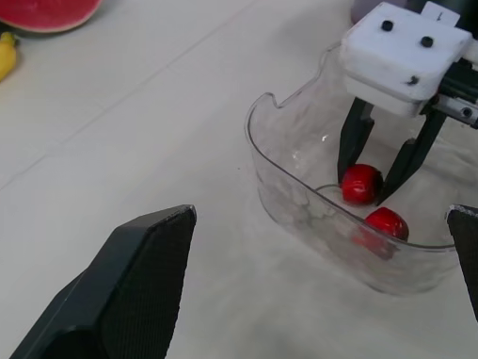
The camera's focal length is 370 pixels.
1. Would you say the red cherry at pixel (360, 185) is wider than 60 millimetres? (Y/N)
N
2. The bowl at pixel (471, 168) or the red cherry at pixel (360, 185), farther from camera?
The bowl
